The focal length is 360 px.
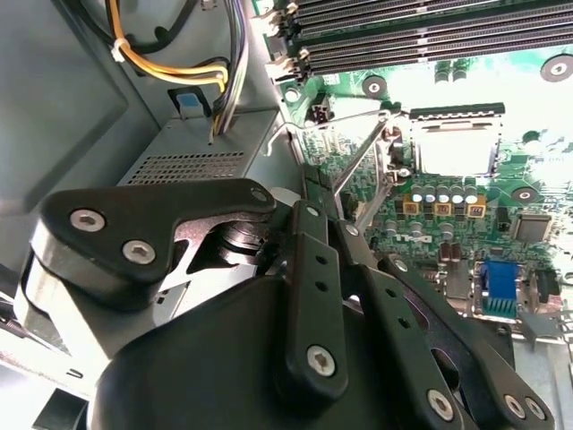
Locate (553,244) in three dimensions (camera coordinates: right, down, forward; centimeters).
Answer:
(16.6, 1.9, 21.7)

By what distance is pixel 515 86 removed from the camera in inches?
6.05

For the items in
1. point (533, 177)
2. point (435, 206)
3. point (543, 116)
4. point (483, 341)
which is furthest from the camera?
point (435, 206)

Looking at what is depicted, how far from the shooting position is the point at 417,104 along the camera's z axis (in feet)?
0.573

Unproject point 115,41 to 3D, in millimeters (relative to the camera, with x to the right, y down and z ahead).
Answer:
(-69, -70, 143)

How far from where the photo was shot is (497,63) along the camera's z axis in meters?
0.149

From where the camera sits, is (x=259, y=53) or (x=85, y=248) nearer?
(x=85, y=248)

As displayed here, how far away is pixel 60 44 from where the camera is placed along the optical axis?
18.7 cm

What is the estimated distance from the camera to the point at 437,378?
0.072 m

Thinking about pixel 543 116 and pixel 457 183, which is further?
pixel 457 183

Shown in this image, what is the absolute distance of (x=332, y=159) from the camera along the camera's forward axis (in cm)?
22.0

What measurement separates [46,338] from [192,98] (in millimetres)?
175

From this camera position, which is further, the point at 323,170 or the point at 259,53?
the point at 323,170

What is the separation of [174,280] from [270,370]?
4.3 cm

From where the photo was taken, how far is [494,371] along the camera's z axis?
8.8 centimetres

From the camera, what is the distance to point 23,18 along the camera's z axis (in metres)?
0.170

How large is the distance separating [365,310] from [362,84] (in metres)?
0.122

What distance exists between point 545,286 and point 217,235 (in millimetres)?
230

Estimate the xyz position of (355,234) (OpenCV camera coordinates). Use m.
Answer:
(0.026, 0.008, 0.131)

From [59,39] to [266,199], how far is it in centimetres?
15.9

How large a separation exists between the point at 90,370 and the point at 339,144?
17.3cm

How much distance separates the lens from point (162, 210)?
0.089 meters

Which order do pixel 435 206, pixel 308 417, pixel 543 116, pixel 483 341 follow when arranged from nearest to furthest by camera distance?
1. pixel 308 417
2. pixel 483 341
3. pixel 543 116
4. pixel 435 206
